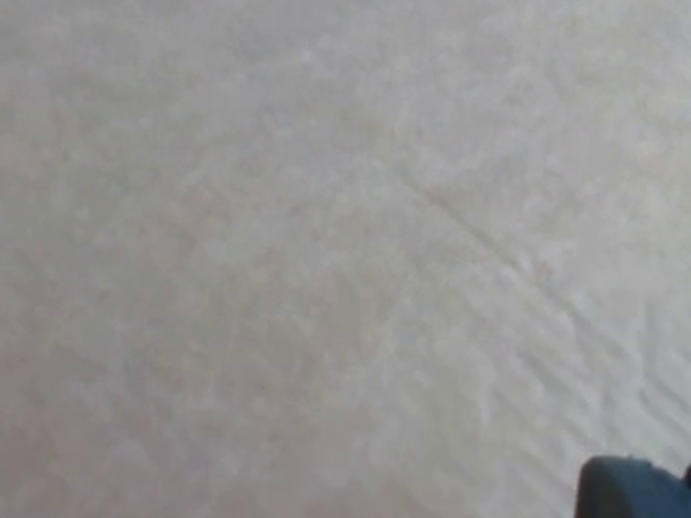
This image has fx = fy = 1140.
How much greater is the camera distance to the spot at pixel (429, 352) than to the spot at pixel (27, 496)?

approx. 35 mm

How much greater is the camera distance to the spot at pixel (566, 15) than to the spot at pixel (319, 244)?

approx. 68 mm

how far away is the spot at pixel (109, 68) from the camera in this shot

approx. 196 mm

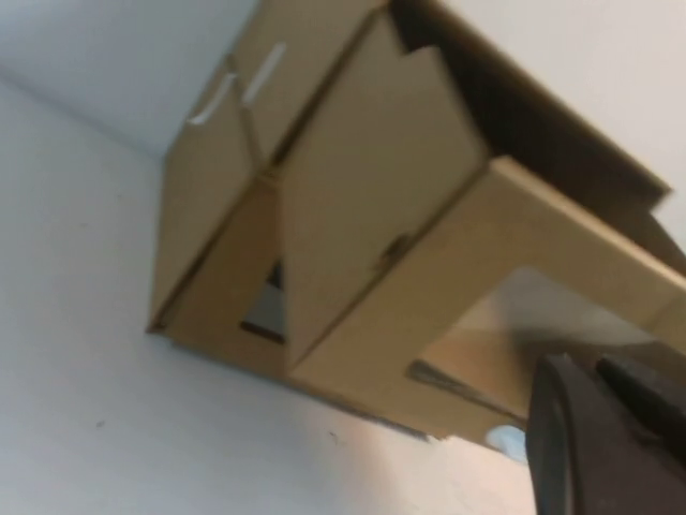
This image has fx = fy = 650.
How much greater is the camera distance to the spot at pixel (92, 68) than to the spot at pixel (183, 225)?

approx. 173 mm

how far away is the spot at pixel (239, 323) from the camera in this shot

approx. 479 mm

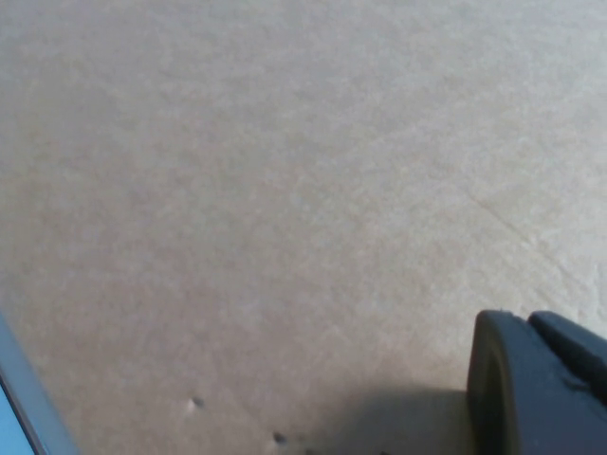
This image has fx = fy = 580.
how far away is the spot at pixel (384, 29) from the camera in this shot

approx. 257 mm

